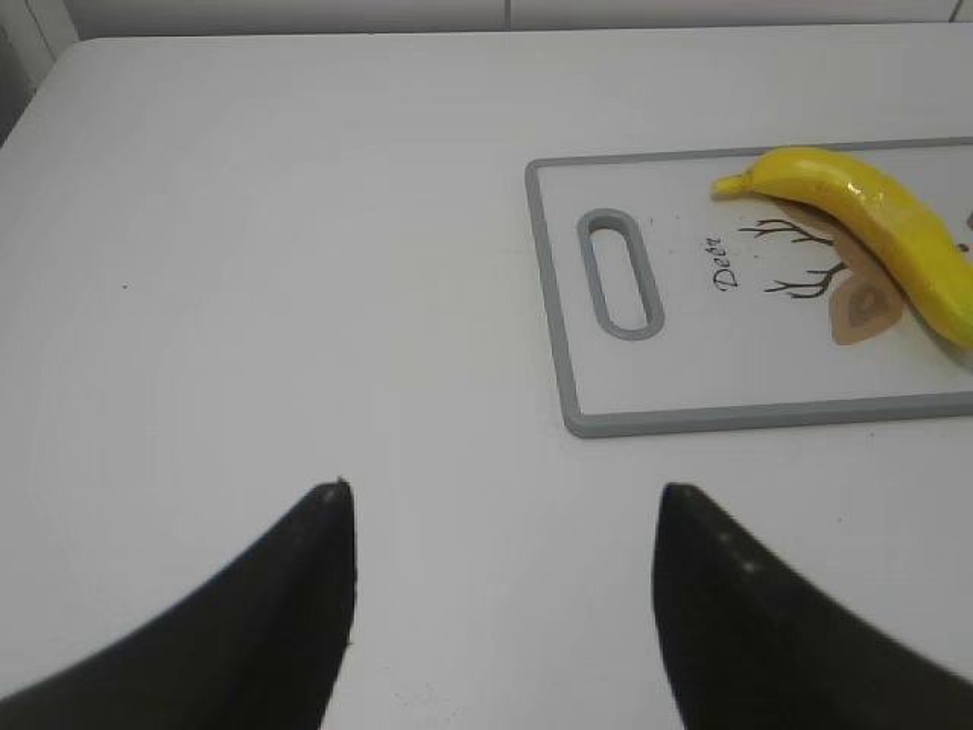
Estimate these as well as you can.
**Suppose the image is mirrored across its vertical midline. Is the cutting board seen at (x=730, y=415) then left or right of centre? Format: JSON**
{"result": "left"}

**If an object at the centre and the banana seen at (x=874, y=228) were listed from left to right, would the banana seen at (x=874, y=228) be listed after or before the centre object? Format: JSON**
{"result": "after"}

